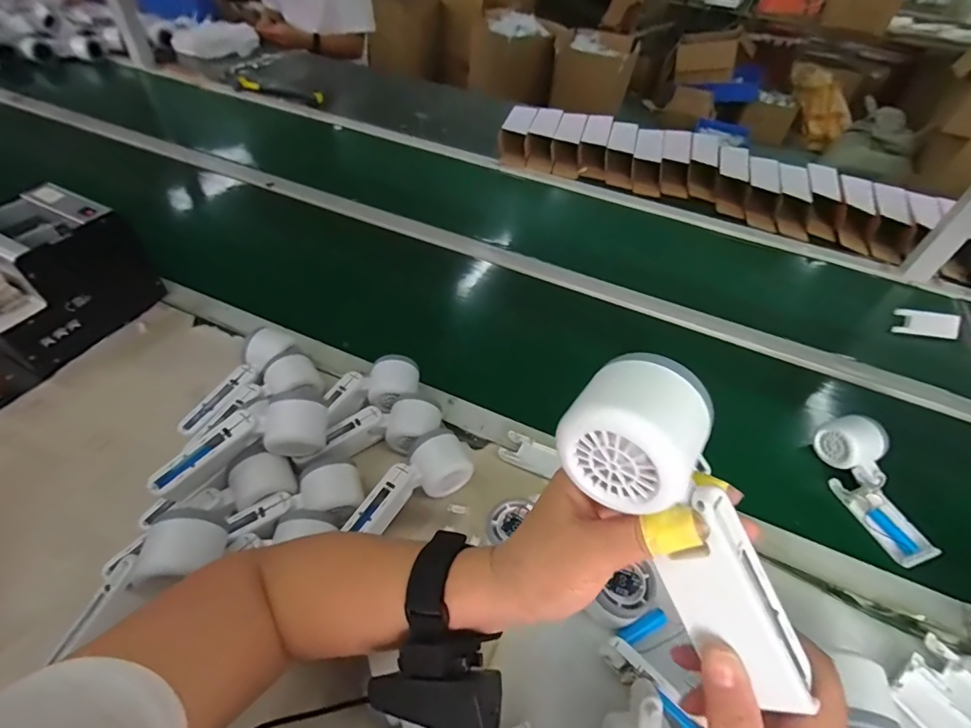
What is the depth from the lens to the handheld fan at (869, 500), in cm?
53.6
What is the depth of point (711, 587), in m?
0.18
